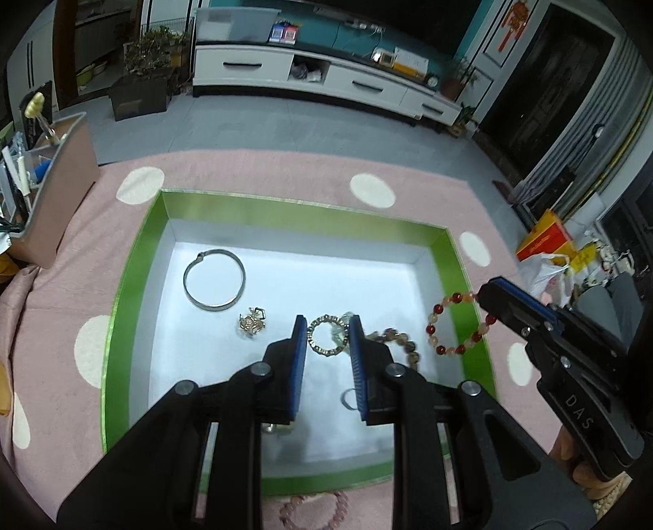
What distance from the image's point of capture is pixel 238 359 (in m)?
0.184

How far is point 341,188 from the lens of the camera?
0.337 m

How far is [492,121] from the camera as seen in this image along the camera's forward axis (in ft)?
6.621

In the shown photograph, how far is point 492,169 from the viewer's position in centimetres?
194.8

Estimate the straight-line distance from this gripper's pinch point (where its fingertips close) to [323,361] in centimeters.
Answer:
9.0

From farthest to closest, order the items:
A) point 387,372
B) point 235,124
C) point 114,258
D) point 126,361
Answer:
point 235,124, point 114,258, point 126,361, point 387,372

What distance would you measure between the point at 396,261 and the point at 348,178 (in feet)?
0.487

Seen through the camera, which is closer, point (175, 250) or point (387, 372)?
point (387, 372)

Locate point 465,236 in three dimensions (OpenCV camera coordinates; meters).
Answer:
(0.229, -0.036, 0.369)

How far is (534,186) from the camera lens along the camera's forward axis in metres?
1.549

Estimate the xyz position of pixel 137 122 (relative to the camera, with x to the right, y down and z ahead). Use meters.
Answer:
(-1.059, -0.766, 0.949)

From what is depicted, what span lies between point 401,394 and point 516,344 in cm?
34.5

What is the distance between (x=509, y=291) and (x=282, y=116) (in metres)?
1.478

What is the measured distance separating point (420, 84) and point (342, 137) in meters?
0.868

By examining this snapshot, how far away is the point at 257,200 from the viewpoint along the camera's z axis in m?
0.189

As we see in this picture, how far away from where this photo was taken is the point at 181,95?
1.182 m

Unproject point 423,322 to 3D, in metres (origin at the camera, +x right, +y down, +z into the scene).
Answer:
(0.105, 0.070, 0.252)

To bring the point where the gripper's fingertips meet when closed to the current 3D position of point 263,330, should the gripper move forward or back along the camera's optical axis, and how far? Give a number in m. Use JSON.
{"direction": "forward", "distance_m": 0.073}

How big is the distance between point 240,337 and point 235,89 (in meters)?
1.637

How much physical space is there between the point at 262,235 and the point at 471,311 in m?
0.202

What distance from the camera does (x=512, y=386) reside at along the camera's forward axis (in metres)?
0.237

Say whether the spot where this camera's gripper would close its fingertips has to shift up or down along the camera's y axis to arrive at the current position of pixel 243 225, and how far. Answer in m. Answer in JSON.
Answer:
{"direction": "up", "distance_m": 0.063}

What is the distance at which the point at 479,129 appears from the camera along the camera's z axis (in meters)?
2.132

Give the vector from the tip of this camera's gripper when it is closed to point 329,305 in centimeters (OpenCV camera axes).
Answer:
(0.4, 1.0, 10.4)

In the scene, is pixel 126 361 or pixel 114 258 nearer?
pixel 126 361

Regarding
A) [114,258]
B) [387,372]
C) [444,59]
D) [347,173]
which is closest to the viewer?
[387,372]

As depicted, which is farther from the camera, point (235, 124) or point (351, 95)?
point (351, 95)
